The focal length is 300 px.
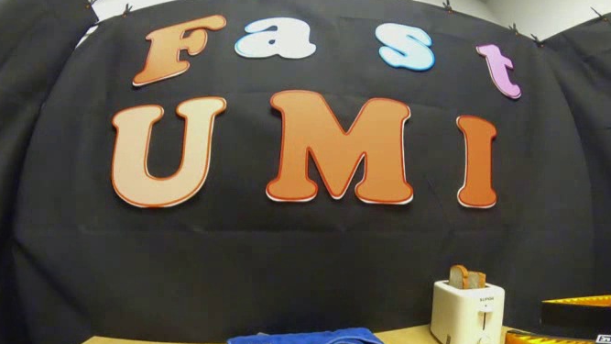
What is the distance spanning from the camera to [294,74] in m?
0.71

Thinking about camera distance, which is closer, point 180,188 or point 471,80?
point 180,188

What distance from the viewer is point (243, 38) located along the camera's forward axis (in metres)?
0.77

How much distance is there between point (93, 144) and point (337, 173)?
617 mm

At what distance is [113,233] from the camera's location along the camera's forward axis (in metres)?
0.54

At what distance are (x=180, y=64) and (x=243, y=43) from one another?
0.18m

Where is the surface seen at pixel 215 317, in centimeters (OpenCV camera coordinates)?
(-20.3, 35.3, 54.6)

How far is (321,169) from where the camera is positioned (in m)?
0.64

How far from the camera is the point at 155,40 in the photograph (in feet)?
2.52

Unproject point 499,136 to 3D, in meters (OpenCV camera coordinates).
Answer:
(0.557, -0.153, 0.720)

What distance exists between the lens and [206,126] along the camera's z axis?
2.088 ft

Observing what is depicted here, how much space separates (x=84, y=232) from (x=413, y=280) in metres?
0.81

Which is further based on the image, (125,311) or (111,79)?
(111,79)

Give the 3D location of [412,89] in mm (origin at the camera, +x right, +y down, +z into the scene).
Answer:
(281, -266, 733)

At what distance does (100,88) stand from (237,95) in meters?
0.45

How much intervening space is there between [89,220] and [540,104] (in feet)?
4.56

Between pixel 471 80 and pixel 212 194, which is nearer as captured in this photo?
pixel 212 194

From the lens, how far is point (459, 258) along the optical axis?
63.4 centimetres

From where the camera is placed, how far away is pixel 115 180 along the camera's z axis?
0.58 meters

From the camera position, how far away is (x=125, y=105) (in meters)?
0.66

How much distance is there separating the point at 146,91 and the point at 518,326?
1263mm
